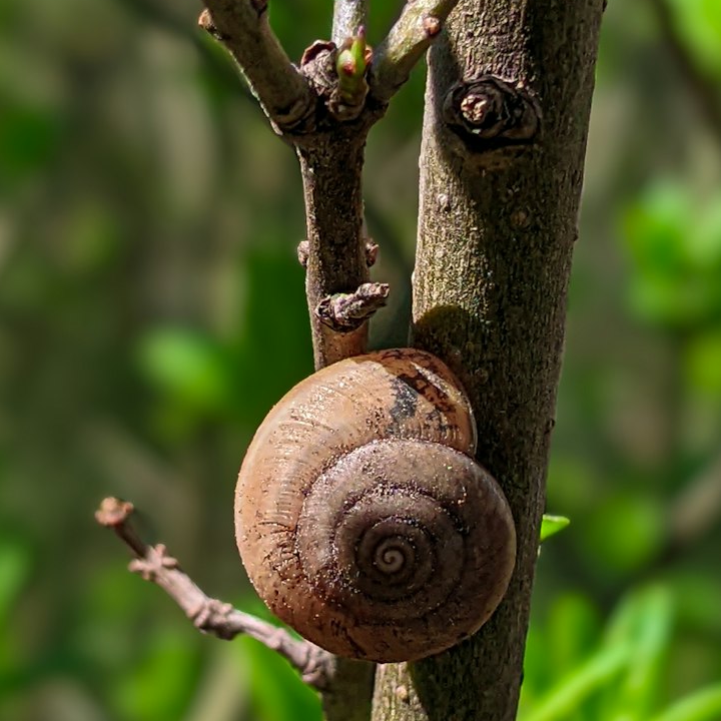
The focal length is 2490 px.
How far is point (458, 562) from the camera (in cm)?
20.1
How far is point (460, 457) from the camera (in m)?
0.204
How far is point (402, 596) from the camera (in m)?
0.202
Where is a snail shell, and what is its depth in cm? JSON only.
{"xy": [375, 511], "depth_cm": 20.7}
